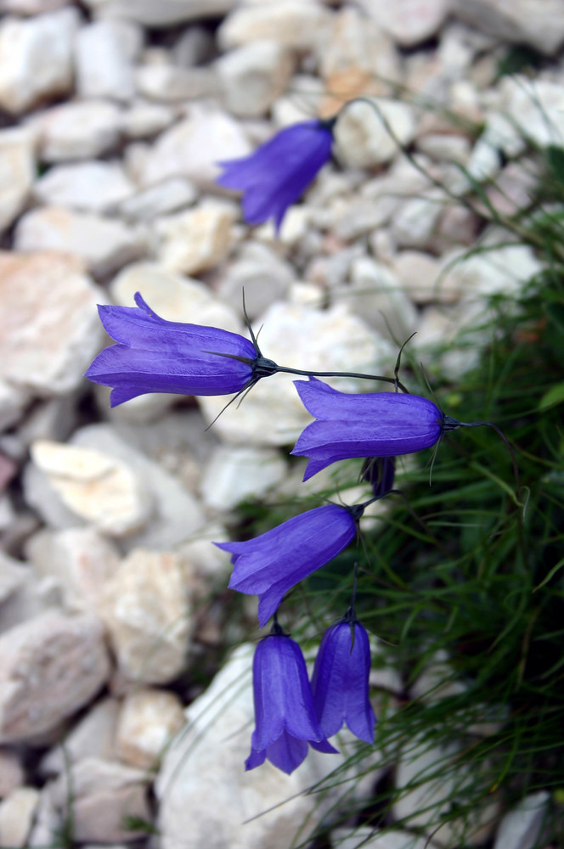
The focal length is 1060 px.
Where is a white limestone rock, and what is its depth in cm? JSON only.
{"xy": [81, 237], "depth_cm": 28.7}
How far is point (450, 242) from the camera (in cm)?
28.0
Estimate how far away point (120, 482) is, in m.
0.251
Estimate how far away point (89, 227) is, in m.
0.291
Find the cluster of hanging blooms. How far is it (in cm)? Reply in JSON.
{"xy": [320, 440], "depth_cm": 14.6}
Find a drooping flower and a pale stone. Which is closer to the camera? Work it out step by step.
Drooping flower: pixel (172, 357), depth ≈ 15.3 cm
Pale stone: pixel (305, 353), depth ≈ 25.5 cm
Comparison: 15.3 < 25.5
Closer to the camera: drooping flower
